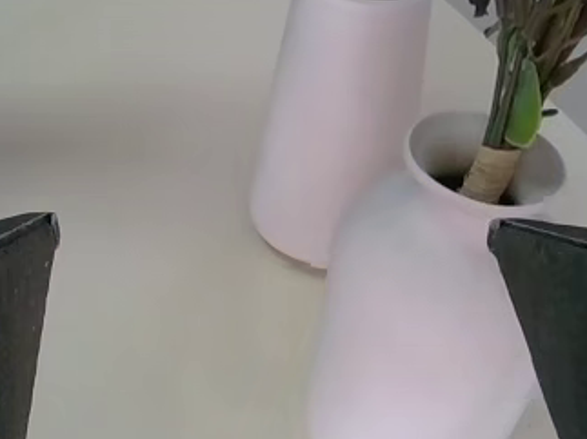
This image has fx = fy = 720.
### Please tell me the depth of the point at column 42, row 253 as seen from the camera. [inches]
3.7 in or so.

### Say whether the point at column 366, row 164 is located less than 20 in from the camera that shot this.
Yes

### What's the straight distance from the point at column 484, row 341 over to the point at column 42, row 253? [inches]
It's about 6.4 in.

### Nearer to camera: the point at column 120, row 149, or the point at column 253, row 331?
The point at column 253, row 331 is the nearer one.

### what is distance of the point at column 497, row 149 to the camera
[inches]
8.8 in or so.

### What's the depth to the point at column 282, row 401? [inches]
12.0 in or so.

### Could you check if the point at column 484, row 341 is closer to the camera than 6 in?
No

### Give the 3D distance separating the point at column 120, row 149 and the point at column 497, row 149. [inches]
Approximately 9.9 in.

